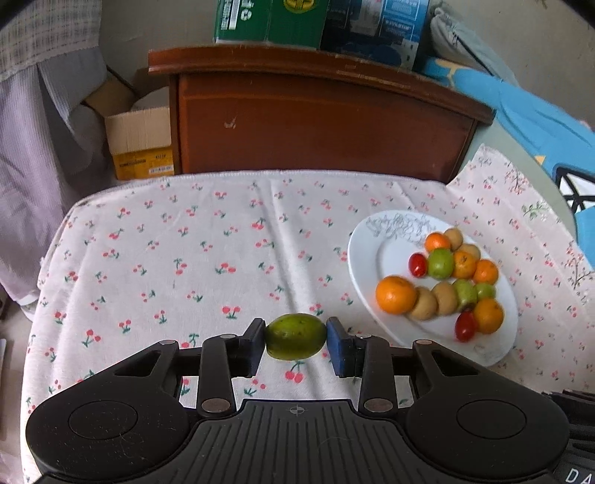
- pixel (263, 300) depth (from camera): 21.9 cm
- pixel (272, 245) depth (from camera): 26.4 cm
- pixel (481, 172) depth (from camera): 36.2 cm
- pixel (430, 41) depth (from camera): 41.5 cm
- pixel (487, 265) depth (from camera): 24.8 cm
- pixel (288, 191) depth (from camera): 32.9 cm
